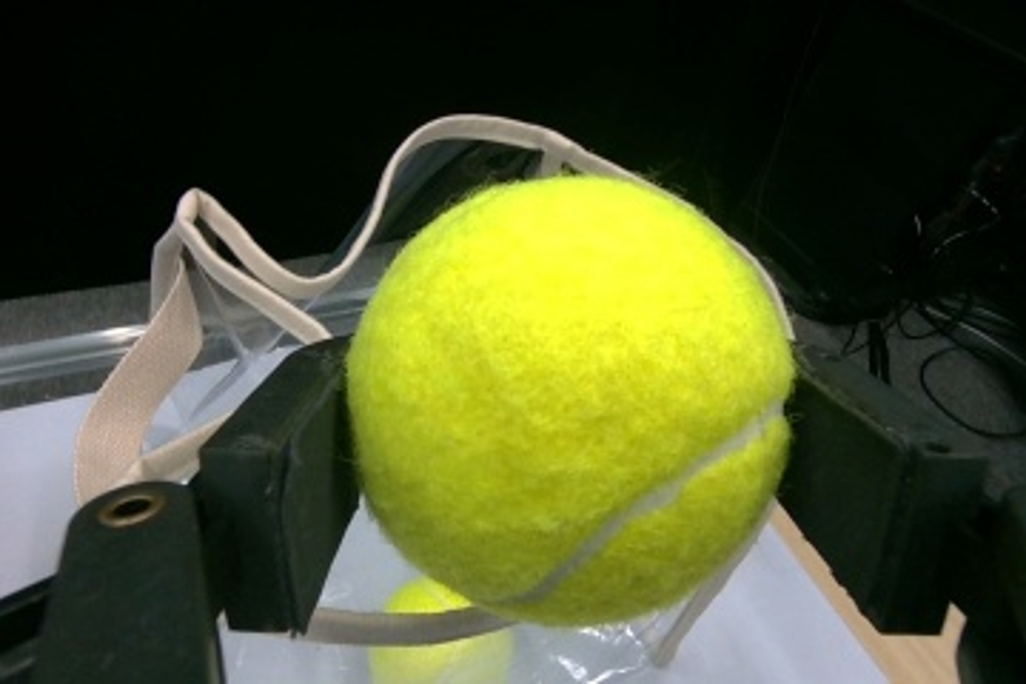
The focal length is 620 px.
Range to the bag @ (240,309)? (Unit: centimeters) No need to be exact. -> roughly 24cm
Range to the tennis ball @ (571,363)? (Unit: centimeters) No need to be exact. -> roughly 7cm
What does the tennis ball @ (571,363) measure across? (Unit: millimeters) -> roughly 59mm
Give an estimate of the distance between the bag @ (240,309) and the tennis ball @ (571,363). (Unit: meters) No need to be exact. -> roughly 0.21m
